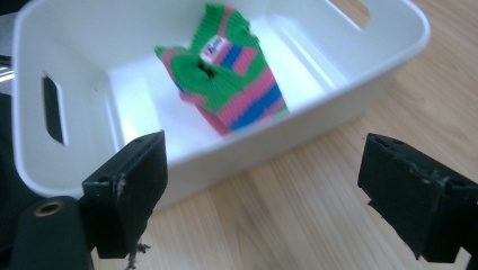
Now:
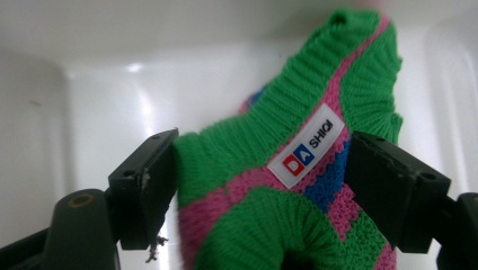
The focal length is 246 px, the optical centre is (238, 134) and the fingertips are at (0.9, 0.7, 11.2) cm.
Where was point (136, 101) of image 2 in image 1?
[143, 85]
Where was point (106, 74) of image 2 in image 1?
[124, 73]
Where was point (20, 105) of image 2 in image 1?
[89, 91]
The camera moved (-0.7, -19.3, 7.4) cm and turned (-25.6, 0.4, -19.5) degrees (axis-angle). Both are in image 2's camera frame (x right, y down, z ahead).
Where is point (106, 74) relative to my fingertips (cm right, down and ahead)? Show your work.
In image 1: (124, 73)
Lens distortion: small
Corrected for the turn = (124, 73) rotated by (25.6, -0.4, 19.5) degrees = (144, -119)
Shift in y = -119 - 74 = -193 px
Pixels from centre = -119 - 134 = -253 px
Depth = (focal length * move down - pixels from centre * move ahead) / shift = (246 * (-19.3) - (-253) * 7.4) / (-193) = (-4747.8 - (-1872.2)) / (-193) = -2875.6 / (-193) = 14.9 cm
Right of the camera = (x - centre x) * depth / focal length = (106 - 238) * 14.9 / 246 = -8.0 cm
Down from the camera = (y - centre y) * depth / focal length = (74 - 134) * 14.9 / 246 = -3.6 cm
From the fingertips = (right, down, depth) - fingertips = (-8.0, -3.6, 14.9) - (0.9, 0.7, 11.2) = (-8.9, -4.3, 3.7) cm
Would the fingertips close on that exact spot? no
